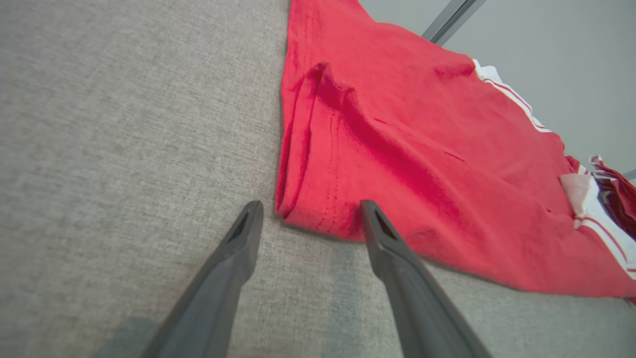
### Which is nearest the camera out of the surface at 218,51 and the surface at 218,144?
surface at 218,144

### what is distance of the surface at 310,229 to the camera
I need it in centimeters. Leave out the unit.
10.6

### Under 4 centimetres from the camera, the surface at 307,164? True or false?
False.

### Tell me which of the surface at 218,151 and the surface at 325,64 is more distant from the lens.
surface at 325,64

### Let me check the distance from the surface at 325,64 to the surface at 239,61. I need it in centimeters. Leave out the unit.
4.8

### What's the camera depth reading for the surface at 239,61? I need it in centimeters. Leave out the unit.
13.5

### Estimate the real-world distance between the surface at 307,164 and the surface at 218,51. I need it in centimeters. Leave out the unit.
8.2

